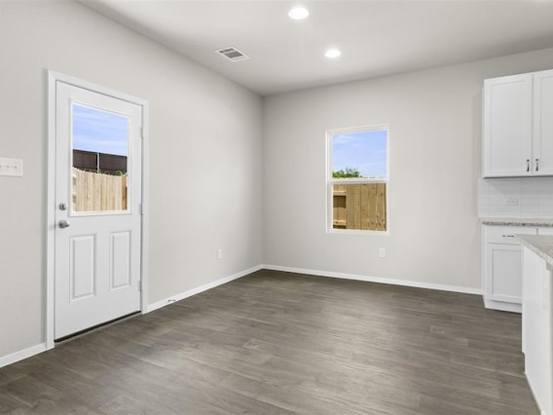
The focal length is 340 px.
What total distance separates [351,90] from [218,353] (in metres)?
3.91

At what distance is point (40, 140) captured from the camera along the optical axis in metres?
2.56

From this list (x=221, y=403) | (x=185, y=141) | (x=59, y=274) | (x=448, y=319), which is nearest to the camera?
(x=221, y=403)

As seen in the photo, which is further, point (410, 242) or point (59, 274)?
point (410, 242)

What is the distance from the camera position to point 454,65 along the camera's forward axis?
14.1 ft

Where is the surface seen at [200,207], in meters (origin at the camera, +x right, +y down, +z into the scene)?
(-0.95, 0.01, 4.26)

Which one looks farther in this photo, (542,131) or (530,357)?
(542,131)

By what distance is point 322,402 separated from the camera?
1.98 metres

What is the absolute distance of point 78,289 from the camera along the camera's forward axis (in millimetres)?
2855

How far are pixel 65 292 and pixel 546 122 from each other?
15.7ft

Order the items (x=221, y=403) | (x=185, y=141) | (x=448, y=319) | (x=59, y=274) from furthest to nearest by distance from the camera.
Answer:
(x=185, y=141)
(x=448, y=319)
(x=59, y=274)
(x=221, y=403)

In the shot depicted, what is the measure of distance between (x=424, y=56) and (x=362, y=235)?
237 centimetres

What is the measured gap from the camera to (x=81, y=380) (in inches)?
85.6

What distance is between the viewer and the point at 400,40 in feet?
11.9

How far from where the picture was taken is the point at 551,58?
12.7 feet

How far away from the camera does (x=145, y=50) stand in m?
3.47

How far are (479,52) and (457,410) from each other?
3.73 m

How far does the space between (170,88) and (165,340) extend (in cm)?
262

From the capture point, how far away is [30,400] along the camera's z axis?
1.95 metres

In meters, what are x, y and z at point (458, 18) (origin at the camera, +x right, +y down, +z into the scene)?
(1.66, -1.73, 3.22)

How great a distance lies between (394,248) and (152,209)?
3.15 metres

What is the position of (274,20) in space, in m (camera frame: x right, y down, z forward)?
(-0.02, -1.72, 3.19)

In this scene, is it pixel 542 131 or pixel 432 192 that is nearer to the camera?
pixel 542 131
